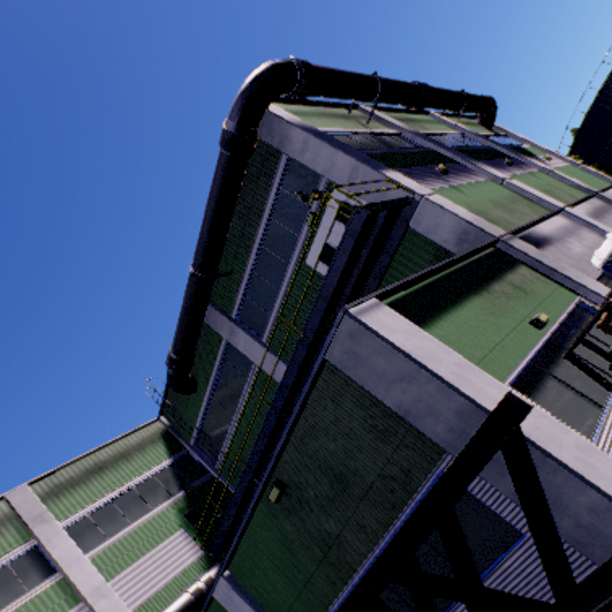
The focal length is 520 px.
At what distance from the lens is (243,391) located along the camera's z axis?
72.6 feet

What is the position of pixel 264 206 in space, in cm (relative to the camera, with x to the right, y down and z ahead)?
(-153, -354, 1911)

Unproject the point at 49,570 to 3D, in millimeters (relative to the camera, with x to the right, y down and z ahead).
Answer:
(-9697, 10001, 18305)

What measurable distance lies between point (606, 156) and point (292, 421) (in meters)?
53.8

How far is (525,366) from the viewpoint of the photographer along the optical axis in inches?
368

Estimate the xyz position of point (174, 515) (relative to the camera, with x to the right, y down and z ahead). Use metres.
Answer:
(-5.83, 9.26, 21.84)

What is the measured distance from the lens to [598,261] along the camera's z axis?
14.1m

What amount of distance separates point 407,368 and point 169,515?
18.0 m

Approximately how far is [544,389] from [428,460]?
8.34 ft

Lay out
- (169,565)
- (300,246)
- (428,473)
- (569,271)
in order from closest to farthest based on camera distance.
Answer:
(428,473) → (569,271) → (300,246) → (169,565)

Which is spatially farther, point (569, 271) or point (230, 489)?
point (230, 489)

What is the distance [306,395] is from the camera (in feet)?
29.9

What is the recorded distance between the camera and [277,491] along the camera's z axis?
394 inches

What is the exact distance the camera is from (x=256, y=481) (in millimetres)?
19077

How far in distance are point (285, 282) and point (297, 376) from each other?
4.70 metres

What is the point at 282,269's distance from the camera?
19.5 meters

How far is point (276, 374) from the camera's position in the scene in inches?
806

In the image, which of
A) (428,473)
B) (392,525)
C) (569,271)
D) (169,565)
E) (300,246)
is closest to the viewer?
(428,473)

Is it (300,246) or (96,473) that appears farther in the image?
(96,473)

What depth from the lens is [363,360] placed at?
8194 millimetres

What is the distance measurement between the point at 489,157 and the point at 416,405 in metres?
21.5

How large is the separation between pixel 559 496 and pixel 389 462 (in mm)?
2629

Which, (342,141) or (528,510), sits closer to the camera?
(528,510)
